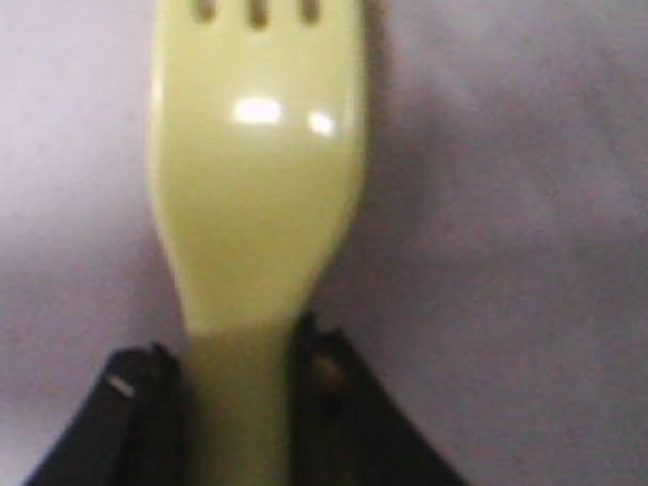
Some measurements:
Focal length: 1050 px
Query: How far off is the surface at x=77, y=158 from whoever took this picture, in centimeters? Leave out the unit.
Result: 12.7
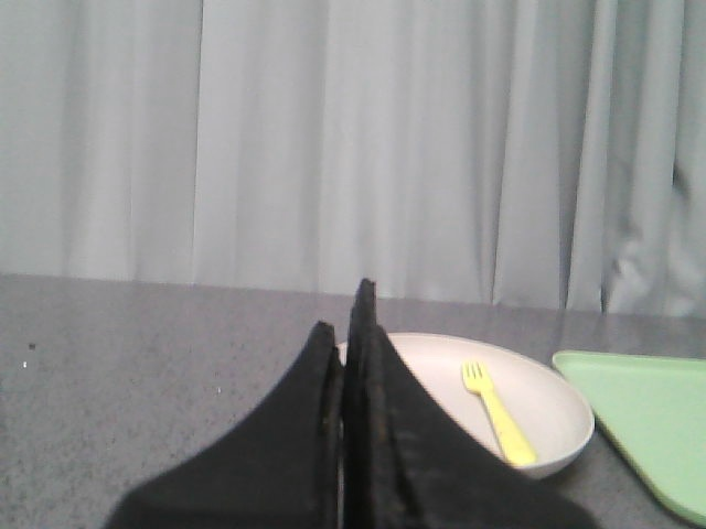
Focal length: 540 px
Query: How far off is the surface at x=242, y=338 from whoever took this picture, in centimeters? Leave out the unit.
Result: 60.0
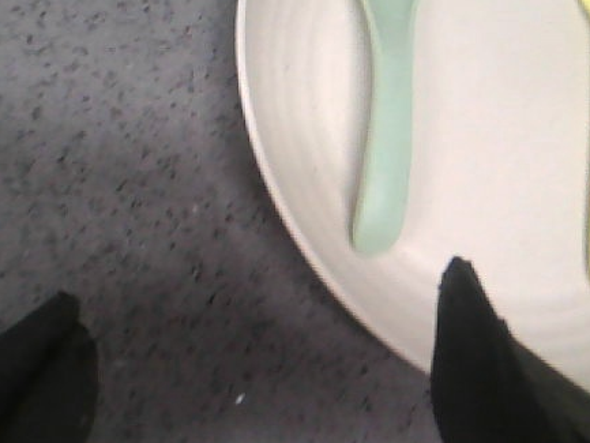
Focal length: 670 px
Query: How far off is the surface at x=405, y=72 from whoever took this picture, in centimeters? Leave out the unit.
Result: 24.0
